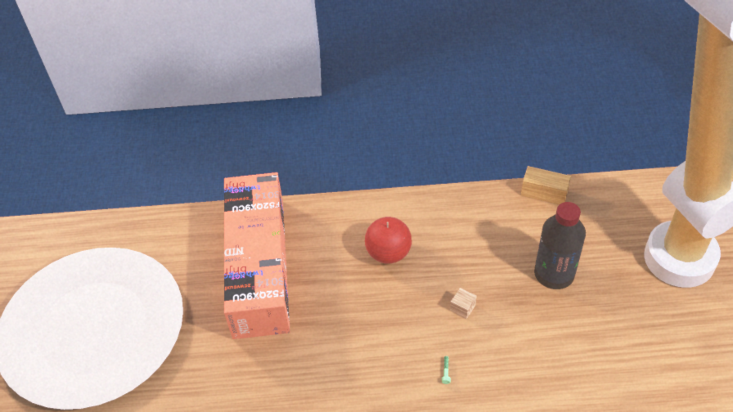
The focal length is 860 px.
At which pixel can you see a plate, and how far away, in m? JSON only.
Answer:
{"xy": [89, 328], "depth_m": 1.169}

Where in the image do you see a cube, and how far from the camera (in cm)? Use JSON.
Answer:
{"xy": [463, 302], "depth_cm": 114.5}

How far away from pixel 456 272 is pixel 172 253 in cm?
41.4

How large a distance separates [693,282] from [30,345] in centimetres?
90.0

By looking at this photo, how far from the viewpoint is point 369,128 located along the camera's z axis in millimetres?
2234

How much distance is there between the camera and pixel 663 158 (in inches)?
83.79

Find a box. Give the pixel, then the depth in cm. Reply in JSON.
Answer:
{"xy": [254, 257], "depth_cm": 115.3}

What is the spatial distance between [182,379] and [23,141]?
137.6 cm

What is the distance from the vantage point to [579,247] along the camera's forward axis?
1.12 m

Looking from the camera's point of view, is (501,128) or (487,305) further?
(501,128)

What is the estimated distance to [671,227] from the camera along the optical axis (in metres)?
1.15

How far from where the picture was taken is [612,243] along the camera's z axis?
1.23 metres

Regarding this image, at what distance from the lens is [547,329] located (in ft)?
3.75

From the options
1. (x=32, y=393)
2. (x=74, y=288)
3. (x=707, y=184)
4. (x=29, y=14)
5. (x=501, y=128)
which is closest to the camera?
(x=707, y=184)

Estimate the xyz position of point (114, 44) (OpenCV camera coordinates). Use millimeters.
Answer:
(-627, -403, 2134)

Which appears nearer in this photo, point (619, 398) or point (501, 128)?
point (619, 398)

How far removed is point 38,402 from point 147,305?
0.614 feet

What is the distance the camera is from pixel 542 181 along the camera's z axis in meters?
1.26

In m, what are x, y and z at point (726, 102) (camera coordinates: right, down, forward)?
(0.376, -0.108, 0.893)

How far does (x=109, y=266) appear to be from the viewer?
1.23 metres

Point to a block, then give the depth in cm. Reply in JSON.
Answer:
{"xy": [545, 185], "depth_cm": 125.4}
